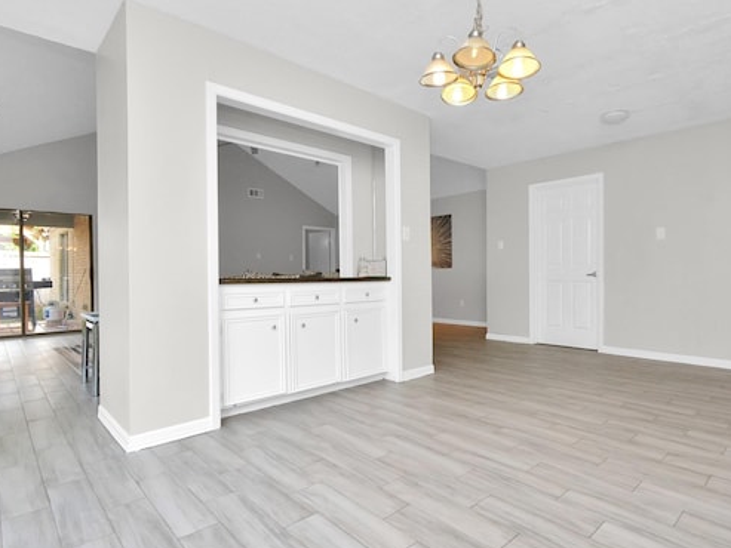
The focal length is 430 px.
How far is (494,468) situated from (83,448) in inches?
88.9

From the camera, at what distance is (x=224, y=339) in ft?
9.62

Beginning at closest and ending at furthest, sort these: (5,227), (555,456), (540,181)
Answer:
(555,456), (540,181), (5,227)

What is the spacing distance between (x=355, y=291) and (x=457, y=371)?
4.66ft

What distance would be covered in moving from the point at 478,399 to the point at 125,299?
2491mm

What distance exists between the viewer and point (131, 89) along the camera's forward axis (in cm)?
251

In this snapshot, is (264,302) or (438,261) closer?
(264,302)

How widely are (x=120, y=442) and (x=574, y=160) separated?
5.37 meters

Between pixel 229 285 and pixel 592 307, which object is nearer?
pixel 229 285

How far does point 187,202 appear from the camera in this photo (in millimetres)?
2700

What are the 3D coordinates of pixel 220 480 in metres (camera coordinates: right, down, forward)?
(-0.68, 0.97, 2.09)

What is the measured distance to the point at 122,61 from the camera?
2.57 meters

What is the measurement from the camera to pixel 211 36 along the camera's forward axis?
2800 mm

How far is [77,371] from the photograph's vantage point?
463 cm

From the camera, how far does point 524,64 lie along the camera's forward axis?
2003 millimetres

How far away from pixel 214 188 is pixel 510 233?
14.2 feet

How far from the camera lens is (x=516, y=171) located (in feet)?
19.0

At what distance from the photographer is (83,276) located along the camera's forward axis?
25.7ft

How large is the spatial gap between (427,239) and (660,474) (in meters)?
2.63

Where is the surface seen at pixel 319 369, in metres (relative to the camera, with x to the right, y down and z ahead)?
(-0.35, 0.75, 3.41)

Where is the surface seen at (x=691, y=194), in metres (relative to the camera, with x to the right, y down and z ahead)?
(3.46, -0.84, 4.31)

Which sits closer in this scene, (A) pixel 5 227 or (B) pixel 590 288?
(B) pixel 590 288

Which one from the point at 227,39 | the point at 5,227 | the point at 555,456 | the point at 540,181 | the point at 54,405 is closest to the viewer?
the point at 555,456
